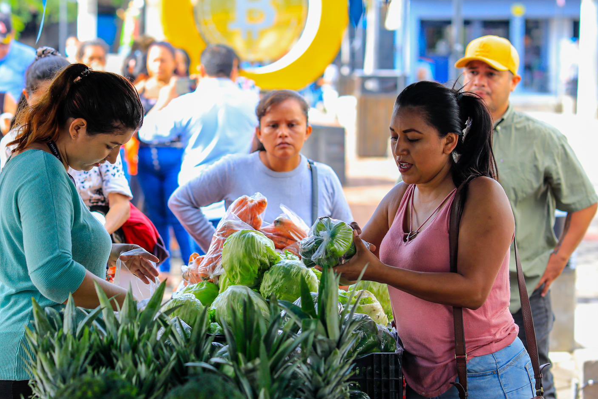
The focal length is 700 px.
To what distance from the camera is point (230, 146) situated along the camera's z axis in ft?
17.3

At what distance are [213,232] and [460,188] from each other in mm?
2045

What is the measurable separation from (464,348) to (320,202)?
1726 mm

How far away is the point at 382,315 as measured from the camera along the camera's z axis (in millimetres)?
2556

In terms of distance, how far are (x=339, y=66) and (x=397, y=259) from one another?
64.6 ft

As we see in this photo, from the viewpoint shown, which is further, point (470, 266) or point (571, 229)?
point (571, 229)

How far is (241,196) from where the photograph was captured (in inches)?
148

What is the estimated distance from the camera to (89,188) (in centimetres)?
372

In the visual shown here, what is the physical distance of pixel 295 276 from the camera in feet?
8.35

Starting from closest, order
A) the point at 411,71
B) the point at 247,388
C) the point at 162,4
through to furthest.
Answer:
the point at 247,388 < the point at 162,4 < the point at 411,71

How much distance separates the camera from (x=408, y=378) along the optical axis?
233 centimetres

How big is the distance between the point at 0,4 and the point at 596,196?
15.5 meters

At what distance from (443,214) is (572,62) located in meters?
29.7

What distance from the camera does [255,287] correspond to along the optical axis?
2.66 metres

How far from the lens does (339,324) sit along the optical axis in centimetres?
187

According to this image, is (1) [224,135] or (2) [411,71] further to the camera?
(2) [411,71]

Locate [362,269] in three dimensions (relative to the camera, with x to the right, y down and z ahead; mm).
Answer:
(189, 209, 2088)

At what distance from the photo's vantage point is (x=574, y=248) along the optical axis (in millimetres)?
3742

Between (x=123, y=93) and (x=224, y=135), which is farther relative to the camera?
(x=224, y=135)

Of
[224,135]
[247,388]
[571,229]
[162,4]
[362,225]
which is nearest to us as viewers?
[247,388]

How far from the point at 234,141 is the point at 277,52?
4.64 feet

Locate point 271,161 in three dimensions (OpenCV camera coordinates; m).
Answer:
(-0.15, -0.21, 3.84)

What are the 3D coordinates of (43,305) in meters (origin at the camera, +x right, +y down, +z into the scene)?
(-0.75, 0.31, 2.06)
